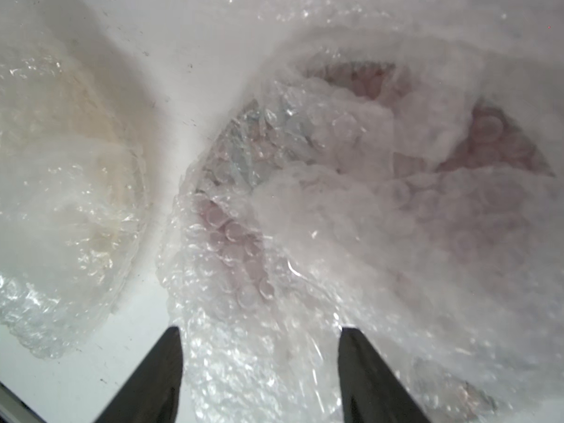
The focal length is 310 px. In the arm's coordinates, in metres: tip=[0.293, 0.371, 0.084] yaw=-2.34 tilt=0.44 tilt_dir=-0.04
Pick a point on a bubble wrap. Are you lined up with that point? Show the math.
Bubble wrap: pixel (1, 147)
Going straight down, the gripper lands at: (284, 286)
Error right in the image ≈ -0.148 m
Error up in the image ≈ 0.050 m
Image right, in the arm's axes = (cos(yaw), sin(yaw)) = (cos(-2.34), sin(-2.34)) = (-0.696, -0.718)
Image up, in the arm's axes = (-sin(yaw), cos(yaw)) = (0.718, -0.696)
Move = error right × image right + error up × image up = -0.148 × (-0.696, -0.718) + 0.050 × (0.718, -0.696) = (0.139, 0.071) m
Goal = tip + move = (0.293, 0.371) + (0.139, 0.071) = (0.432, 0.442) m
Length of the move = √(0.139² + 0.071²) = 0.156 m
Lined up (within 0.02 m)? 0.156 ≥ 0.02, so no
